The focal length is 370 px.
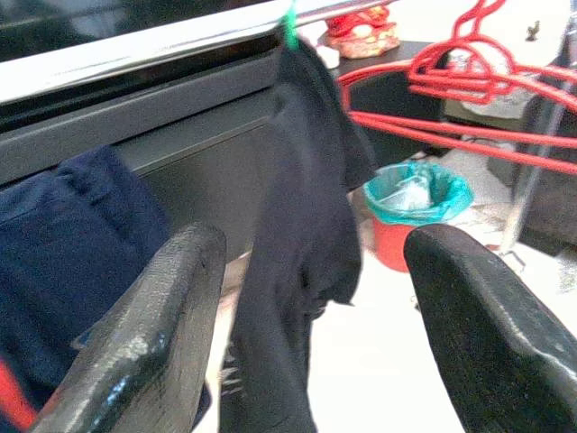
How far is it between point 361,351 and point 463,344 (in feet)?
3.007

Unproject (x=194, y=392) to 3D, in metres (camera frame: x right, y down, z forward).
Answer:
(-0.020, 0.037, 0.075)

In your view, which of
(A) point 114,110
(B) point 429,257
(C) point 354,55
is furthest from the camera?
(C) point 354,55

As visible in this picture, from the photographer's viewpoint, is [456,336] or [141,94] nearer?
[456,336]

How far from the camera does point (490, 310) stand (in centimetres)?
6.4

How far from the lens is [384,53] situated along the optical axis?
1.059 meters

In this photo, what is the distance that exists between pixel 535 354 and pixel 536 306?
1.0cm

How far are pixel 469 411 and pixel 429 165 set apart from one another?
3.520ft

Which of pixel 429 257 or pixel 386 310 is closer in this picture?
pixel 429 257

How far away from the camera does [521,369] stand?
2.25 inches

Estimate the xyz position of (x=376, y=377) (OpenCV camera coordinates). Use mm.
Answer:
(200, 387, 863)

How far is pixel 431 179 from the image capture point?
1.057m

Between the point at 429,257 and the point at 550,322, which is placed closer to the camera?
the point at 550,322

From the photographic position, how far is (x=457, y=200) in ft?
3.209

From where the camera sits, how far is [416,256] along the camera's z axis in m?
0.094

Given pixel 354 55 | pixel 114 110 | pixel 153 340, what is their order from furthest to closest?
pixel 354 55 > pixel 114 110 > pixel 153 340

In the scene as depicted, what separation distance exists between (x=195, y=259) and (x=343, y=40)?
1.079m

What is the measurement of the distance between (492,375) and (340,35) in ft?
3.595

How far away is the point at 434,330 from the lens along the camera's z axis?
3.35 inches

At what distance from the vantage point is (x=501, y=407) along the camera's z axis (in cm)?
6.1

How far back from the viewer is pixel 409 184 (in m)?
1.056

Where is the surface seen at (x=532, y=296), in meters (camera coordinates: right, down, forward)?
(0.043, 0.015, 0.065)

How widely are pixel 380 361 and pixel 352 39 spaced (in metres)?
0.860
